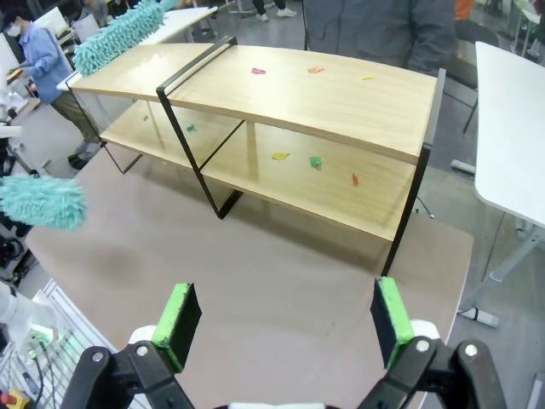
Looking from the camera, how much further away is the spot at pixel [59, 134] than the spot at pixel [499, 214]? Roughly 153.7 centimeters.
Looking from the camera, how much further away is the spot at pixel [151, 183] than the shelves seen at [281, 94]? Roughly 43.0 centimeters.
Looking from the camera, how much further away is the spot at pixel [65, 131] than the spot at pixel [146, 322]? Roughly 234.1 centimeters.
